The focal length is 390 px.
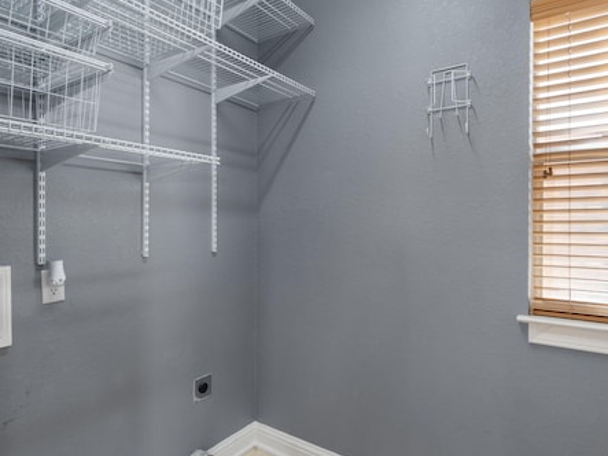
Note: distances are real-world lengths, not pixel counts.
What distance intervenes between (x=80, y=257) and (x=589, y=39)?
194 centimetres

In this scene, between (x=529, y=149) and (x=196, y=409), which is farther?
(x=196, y=409)

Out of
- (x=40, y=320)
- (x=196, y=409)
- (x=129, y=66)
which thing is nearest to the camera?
(x=40, y=320)

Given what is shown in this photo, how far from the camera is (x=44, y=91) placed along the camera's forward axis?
125 cm

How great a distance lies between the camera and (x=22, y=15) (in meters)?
1.23

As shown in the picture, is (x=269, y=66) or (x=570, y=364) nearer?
(x=570, y=364)

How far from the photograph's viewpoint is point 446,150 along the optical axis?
5.30ft

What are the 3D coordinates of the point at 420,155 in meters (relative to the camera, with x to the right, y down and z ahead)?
(0.49, -0.31, 1.67)

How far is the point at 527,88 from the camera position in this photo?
4.76 feet

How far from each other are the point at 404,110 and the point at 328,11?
2.16 feet

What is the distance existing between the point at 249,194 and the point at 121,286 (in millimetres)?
843

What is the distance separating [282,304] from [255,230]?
1.41ft

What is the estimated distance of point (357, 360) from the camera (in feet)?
6.11

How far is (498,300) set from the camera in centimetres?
151

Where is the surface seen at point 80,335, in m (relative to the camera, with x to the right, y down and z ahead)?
(-0.81, 0.39, 1.42)

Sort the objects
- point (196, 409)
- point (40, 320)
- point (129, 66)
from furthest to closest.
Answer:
point (196, 409) > point (129, 66) > point (40, 320)

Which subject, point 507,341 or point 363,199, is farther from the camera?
point 363,199

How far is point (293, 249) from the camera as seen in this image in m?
2.06

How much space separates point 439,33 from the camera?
5.32 feet

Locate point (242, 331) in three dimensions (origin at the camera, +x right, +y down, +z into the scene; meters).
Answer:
(-0.33, 0.56, 2.12)

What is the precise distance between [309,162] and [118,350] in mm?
1192

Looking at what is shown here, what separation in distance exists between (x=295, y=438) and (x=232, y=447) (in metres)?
0.32

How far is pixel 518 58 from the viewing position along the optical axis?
4.80 feet
